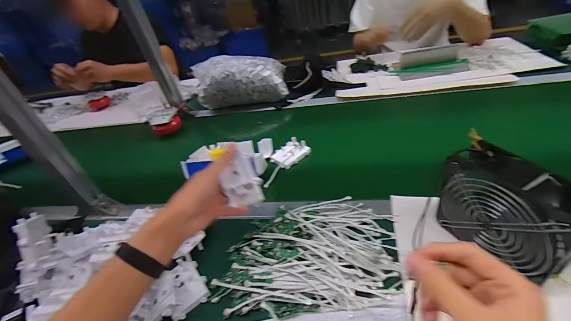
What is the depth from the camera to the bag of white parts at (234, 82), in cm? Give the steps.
Edge pixels: (195, 77), (285, 66)
True size parallel to the image plane ≈ 31.0 cm
Apparent size = √((285 - 195)² + (77 - 66)²) = 91 px
Focal length ≈ 280 px
Depth = focal length × true size / apparent size = 280 × 31.0 / 91 = 95.4 cm
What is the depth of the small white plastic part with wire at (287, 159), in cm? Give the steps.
Edge pixels: (263, 186), (311, 148)
True size parallel to the image plane ≈ 14.8 cm
Apparent size = √((311 - 263)² + (186 - 148)²) = 61 px
Depth = focal length × true size / apparent size = 280 × 14.8 / 61 = 67.9 cm
